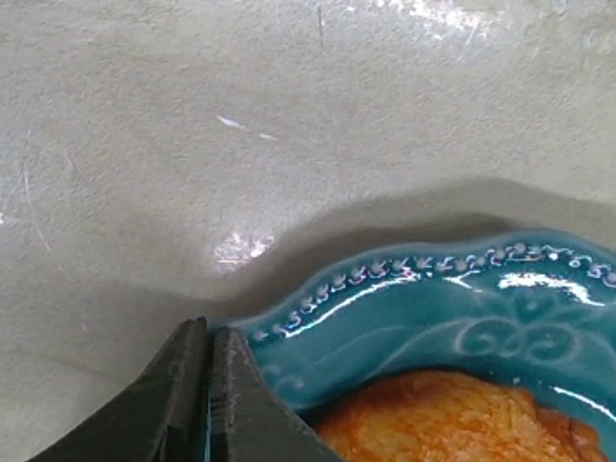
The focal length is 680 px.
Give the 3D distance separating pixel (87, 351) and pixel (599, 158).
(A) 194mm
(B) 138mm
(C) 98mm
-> B
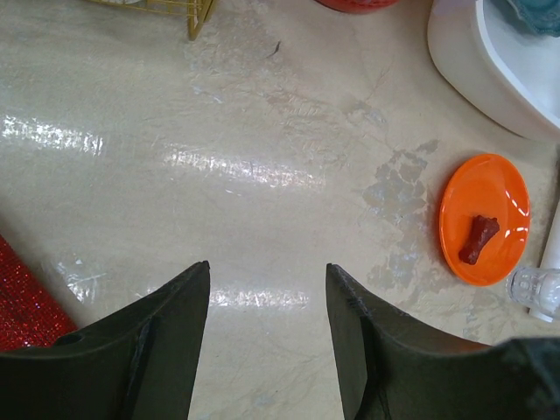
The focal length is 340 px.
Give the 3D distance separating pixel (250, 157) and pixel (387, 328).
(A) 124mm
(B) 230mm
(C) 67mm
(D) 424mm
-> B
